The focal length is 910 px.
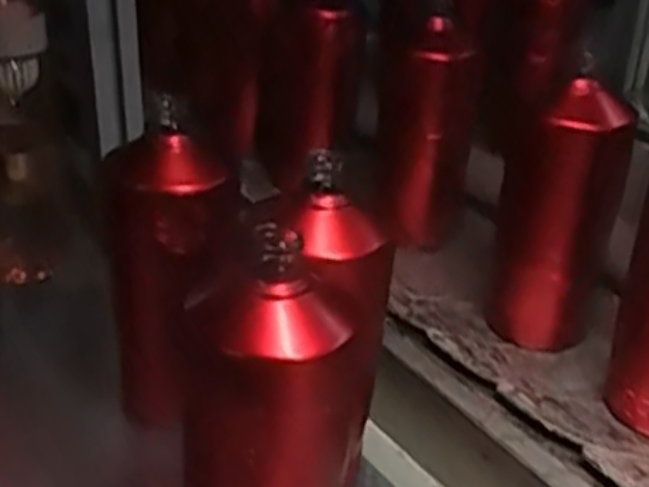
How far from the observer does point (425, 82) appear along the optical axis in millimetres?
790

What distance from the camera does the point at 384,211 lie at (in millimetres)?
819

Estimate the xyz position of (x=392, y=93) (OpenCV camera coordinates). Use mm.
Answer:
(62, -136, 831)

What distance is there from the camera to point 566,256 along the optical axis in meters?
0.657

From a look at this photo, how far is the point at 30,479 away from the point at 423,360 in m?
0.293

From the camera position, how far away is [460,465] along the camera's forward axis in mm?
596

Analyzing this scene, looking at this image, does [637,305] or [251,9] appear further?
[251,9]

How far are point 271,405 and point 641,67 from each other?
3.228ft

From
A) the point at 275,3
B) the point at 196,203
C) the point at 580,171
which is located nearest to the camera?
the point at 196,203

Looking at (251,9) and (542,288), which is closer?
(542,288)

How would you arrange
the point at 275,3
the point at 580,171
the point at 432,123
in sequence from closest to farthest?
the point at 580,171, the point at 432,123, the point at 275,3

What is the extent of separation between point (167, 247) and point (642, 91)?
2.910ft

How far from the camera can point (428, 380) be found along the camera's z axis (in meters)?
0.607

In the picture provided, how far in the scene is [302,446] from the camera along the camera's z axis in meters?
0.420

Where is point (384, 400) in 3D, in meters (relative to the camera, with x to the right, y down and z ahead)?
(0.041, 0.108, 0.620)

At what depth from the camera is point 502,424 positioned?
582mm

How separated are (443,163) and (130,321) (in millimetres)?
329

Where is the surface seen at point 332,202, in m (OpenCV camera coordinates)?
(0.004, -0.023, 0.504)

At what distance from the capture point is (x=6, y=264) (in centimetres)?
80.4

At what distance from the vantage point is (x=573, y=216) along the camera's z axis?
0.647 m

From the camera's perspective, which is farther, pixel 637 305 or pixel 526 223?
pixel 526 223

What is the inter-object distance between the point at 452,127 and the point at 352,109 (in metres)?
0.159

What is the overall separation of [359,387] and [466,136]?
43.2cm
